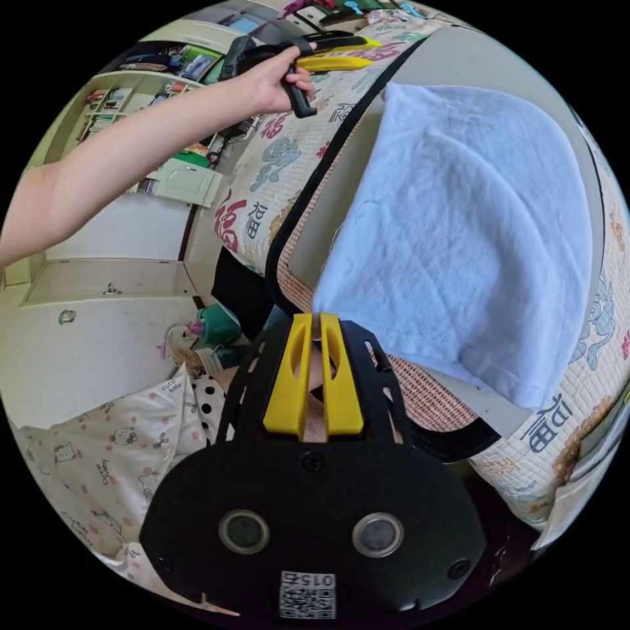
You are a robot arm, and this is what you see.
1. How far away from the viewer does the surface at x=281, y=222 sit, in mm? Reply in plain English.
Seen from the camera, the surface at x=281, y=222 lies at a depth of 370 mm.
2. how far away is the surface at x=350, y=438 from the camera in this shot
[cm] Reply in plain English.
The surface at x=350, y=438 is at a depth of 5.9 cm.
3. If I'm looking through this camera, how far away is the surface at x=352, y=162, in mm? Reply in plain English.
From the viewpoint of this photo, the surface at x=352, y=162 is 252 mm away.
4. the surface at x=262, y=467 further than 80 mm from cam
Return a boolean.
false
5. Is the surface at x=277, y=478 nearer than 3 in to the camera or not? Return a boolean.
true
